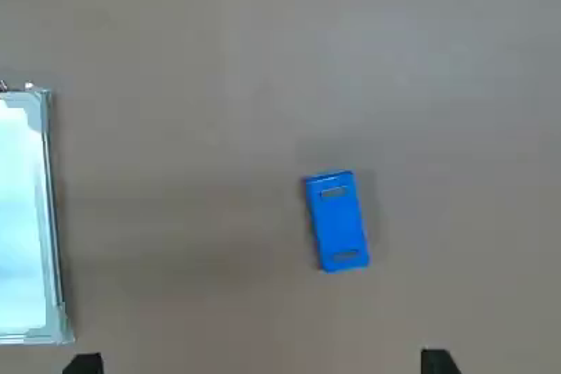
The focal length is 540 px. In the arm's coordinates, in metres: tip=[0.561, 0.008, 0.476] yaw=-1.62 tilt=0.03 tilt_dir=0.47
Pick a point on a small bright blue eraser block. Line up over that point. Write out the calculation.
Small bright blue eraser block: at (333, 201)
Where the gripper would land: (296, 176)
Offset right in the picture ≈ 0.040 m
Offset up in the picture ≈ -0.025 m
Picture right, in the arm's axes = (cos(yaw), sin(yaw)) = (cos(-1.62), sin(-1.62)) = (-0.049, -0.999)
Picture up, in the arm's axes = (-sin(yaw), cos(yaw)) = (0.999, -0.049)
Move = offset right × picture right + offset up × picture up = 0.040 × (-0.049, -0.999) + (-0.025) × (0.999, -0.049) = (-0.027, -0.039) m
Target = tip + move = (0.561, 0.008) + (-0.027, -0.039) = (0.534, -0.031) m
Length of the move = √((-0.027)² + (-0.039)²) = 0.047 m
Already lined up (within 0.02 m)? 0.047 ≥ 0.02, so no
